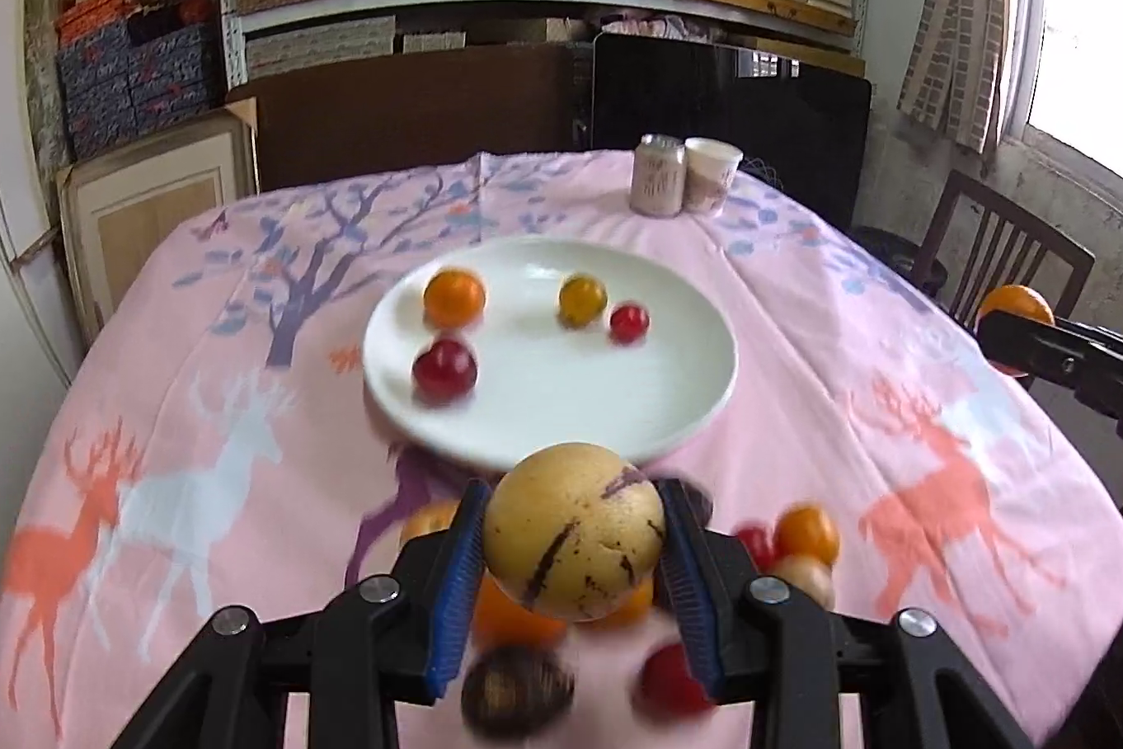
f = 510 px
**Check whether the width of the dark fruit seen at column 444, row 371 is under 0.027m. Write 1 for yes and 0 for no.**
0

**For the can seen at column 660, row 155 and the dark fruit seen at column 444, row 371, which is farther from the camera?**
can

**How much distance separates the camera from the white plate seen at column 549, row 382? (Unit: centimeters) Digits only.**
34.4

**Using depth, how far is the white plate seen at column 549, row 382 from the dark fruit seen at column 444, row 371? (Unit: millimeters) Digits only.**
76

